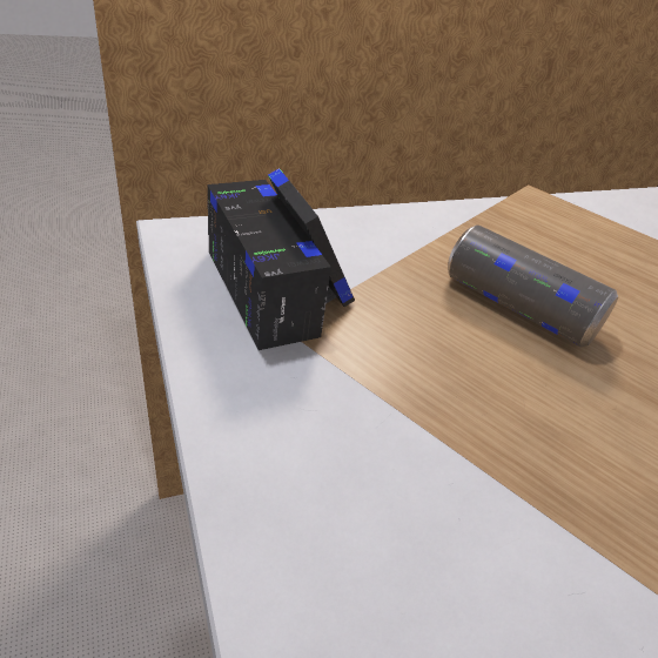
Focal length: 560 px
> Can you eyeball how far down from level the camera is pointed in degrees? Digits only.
40
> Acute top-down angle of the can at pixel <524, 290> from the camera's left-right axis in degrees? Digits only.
41
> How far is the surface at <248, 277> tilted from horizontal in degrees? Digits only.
90
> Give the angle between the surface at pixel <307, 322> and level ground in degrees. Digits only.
90
